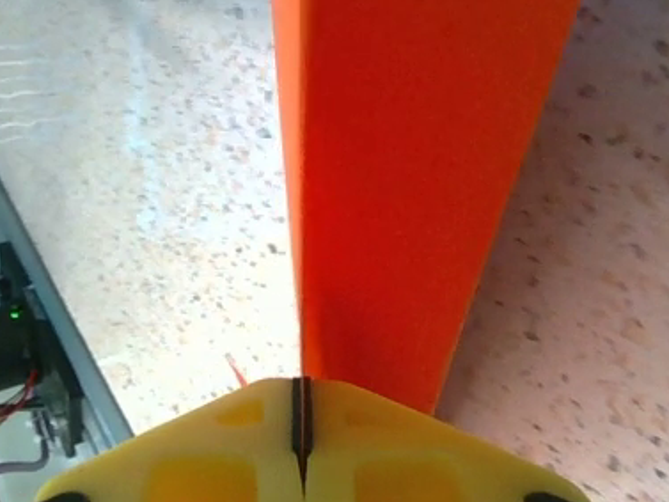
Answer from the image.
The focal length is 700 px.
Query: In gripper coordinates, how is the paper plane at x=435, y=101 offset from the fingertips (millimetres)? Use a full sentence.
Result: To bring the fingertips to the paper plane at x=435, y=101, the gripper must move 21 mm to the right, 31 mm up and 36 mm forward.
